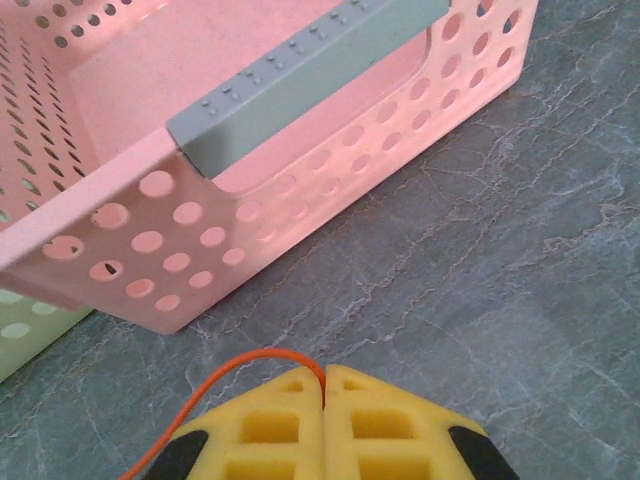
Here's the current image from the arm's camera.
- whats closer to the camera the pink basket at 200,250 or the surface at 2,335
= pink basket at 200,250
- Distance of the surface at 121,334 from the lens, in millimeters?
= 170
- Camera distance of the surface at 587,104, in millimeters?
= 160
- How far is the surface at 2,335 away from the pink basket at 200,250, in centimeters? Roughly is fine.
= 10
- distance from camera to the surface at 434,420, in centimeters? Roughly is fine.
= 7
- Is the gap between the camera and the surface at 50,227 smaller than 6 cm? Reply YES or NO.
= NO.
